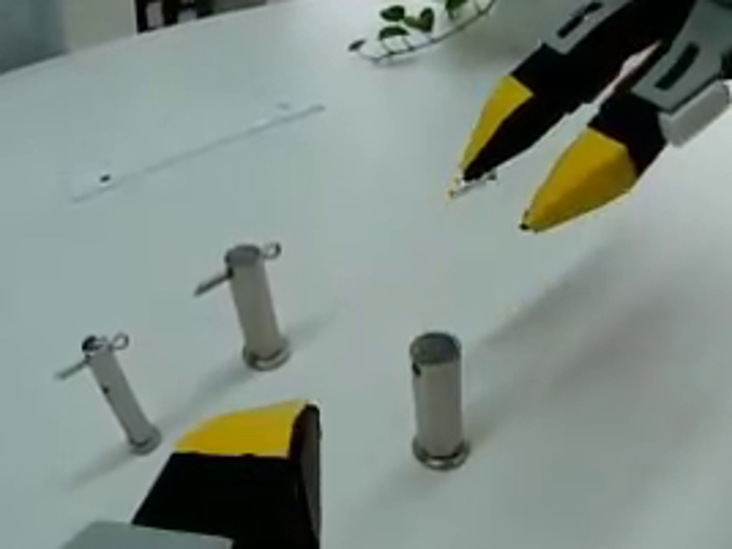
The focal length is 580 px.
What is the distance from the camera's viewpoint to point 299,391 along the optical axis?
29.2 centimetres

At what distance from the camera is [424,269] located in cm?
36.9

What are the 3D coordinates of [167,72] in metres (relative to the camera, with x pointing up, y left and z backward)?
(0.267, 0.299, -0.764)

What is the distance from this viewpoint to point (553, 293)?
13.25 inches

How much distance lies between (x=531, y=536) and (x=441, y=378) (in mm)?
77

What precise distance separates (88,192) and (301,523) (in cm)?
46.4

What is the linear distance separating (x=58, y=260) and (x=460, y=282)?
29.6 centimetres

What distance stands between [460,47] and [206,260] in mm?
597

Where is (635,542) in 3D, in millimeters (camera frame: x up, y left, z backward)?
(-115, -99, -201)

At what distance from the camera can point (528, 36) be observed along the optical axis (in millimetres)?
789

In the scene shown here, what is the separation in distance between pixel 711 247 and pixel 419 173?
243 millimetres

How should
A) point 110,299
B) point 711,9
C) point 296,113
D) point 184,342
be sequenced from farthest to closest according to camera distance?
point 296,113 > point 110,299 > point 184,342 > point 711,9

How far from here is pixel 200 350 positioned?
31.8 centimetres

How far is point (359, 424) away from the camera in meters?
0.272

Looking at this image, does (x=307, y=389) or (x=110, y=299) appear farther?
(x=110, y=299)

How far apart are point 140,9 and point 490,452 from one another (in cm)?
406.1

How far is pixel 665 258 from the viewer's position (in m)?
0.351

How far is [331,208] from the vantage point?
1.430 ft

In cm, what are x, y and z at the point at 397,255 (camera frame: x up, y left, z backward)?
(1.3, -2.1, -38.2)

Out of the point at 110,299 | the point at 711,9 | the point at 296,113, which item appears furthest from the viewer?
the point at 296,113

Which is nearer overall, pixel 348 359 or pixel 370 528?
pixel 370 528

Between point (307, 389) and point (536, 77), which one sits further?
point (307, 389)

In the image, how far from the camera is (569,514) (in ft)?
0.715
